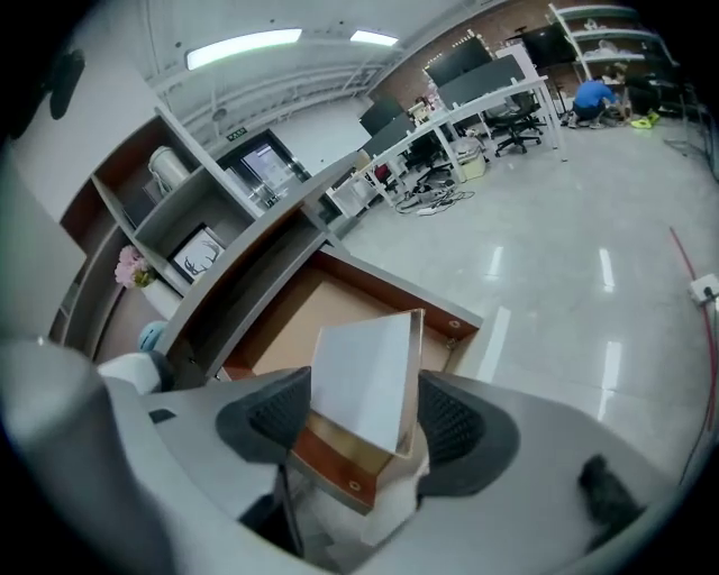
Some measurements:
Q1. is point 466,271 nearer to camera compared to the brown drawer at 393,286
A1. Nope.

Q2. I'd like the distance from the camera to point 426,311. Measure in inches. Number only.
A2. 6.6

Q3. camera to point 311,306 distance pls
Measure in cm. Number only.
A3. 22.3

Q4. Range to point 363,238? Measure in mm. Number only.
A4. 2302

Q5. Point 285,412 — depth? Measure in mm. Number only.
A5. 64

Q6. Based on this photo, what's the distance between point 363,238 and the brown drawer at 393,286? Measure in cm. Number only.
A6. 223.8

